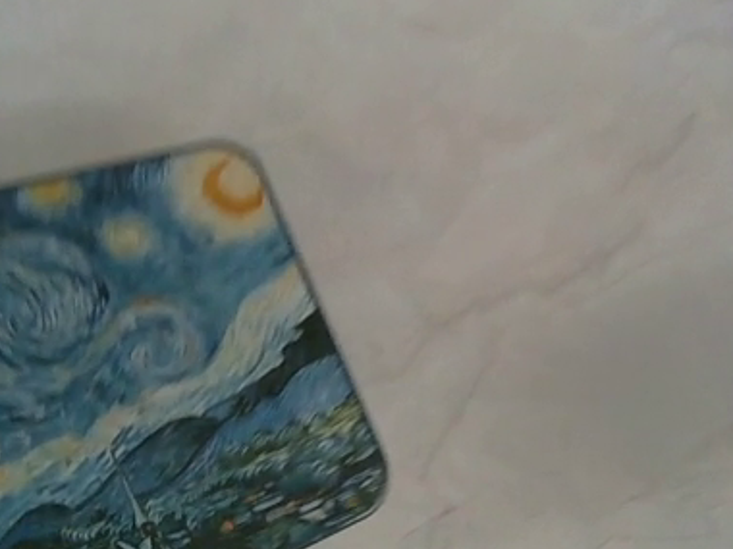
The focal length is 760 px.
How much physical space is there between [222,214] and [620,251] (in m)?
0.242

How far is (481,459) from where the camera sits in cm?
32.7

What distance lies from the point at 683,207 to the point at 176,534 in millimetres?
346

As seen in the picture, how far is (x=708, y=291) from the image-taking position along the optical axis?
416 millimetres

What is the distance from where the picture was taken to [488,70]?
0.414m

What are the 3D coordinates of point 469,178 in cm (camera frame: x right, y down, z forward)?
(5.2, -4.8, 38.2)

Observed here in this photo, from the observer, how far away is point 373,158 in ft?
1.197

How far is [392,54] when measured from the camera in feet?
1.290

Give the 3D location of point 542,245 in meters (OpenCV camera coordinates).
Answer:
(0.089, -0.014, 0.384)

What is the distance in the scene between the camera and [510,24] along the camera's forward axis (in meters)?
0.434

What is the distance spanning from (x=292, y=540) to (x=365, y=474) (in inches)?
1.17

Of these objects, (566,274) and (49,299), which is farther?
(566,274)

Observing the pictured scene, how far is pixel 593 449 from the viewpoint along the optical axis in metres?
0.350

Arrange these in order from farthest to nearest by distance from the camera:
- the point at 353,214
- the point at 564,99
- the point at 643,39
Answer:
the point at 643,39 → the point at 564,99 → the point at 353,214

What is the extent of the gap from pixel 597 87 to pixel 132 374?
1.093 feet

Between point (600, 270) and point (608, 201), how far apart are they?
0.145 feet

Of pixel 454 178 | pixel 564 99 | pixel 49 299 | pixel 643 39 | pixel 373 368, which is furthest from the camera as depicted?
pixel 643 39

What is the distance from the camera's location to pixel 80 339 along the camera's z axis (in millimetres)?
211

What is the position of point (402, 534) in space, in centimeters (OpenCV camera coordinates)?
(1.4, 10.6, 30.2)

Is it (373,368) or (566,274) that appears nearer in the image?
(373,368)

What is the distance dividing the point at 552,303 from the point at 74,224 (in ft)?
0.768

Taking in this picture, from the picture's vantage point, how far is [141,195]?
23.3 cm

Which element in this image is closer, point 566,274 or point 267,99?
point 267,99
